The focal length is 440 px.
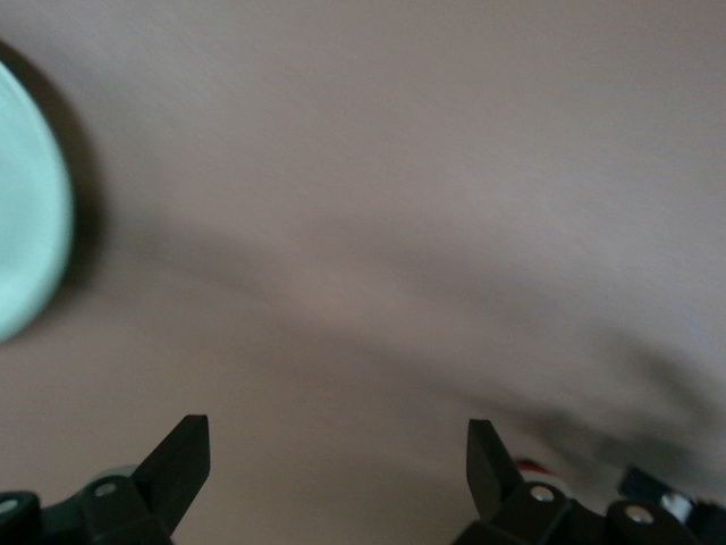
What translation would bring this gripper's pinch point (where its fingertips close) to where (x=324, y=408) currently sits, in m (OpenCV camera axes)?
(-0.020, 0.032, 0.151)

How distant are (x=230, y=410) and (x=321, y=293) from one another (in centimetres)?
10.7

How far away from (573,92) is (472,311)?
15.5 cm

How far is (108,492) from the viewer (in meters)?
0.102

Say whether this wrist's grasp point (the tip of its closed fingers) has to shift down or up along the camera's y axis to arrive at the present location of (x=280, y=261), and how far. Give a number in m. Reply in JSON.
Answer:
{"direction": "up", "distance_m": 0.072}

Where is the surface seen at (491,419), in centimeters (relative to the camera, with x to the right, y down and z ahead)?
(9.5, 10.8, 33.3)

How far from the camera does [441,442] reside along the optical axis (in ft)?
1.094

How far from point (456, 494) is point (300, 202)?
257 millimetres

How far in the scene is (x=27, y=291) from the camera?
258mm

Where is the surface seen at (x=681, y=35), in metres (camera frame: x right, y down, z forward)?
(0.196, -0.151, 0.273)

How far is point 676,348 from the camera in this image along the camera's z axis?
1.096 feet

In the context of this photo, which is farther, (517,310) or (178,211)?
(517,310)

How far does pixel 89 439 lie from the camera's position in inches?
11.96

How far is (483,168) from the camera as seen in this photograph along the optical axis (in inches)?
11.12

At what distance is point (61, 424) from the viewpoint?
0.980 feet

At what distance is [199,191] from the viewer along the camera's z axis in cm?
26.8

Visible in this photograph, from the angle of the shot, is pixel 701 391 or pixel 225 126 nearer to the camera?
pixel 225 126

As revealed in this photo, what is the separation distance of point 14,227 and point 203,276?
0.110m

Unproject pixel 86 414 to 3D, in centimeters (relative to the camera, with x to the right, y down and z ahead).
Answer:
(-19.2, 9.4, 29.9)

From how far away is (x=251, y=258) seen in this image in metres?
0.282

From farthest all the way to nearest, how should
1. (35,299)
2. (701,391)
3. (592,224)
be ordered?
(701,391)
(592,224)
(35,299)

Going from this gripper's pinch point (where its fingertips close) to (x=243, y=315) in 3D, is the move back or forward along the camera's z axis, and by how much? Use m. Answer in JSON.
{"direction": "forward", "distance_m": 0.127}

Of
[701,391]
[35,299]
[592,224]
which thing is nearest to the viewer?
[35,299]

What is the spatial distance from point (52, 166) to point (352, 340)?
20.2 cm

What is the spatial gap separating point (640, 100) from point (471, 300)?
0.168 m

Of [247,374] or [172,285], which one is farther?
[247,374]

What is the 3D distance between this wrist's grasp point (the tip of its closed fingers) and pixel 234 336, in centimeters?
15.4
